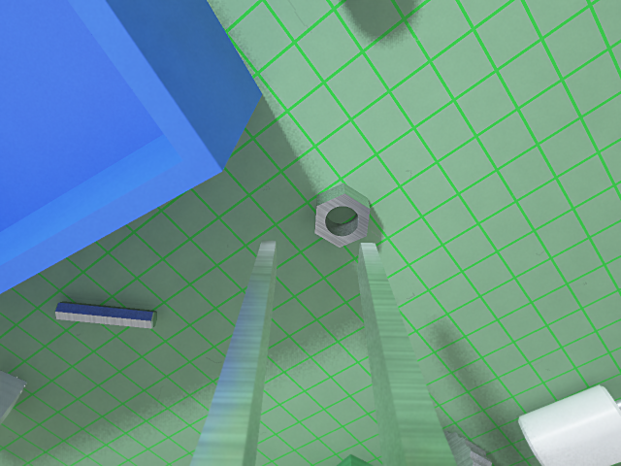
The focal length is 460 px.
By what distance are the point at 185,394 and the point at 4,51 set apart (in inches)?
6.42

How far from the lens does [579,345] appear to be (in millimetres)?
206

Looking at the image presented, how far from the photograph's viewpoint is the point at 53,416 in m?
0.236

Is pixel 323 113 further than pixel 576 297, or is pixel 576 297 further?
pixel 576 297

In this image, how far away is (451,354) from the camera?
21.1 centimetres

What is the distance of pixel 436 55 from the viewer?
0.490ft

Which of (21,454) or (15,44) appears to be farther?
(21,454)

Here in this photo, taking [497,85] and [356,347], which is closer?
[497,85]

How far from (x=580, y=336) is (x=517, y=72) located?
124 mm

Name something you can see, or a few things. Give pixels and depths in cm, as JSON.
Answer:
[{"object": "charger", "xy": [575, 430], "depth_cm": 20.5}, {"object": "nut", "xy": [342, 229], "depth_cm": 17.5}]

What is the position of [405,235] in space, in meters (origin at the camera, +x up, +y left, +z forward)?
(-0.001, -0.037, 0.181)

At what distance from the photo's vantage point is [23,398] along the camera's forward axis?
0.230 metres

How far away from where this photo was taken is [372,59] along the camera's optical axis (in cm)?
15.0

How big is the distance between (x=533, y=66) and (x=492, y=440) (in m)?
0.186

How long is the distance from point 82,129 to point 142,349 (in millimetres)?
105

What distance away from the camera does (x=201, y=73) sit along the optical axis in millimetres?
107

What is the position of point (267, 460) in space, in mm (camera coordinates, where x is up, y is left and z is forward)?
(-124, 23, 250)

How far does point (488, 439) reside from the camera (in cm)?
23.8
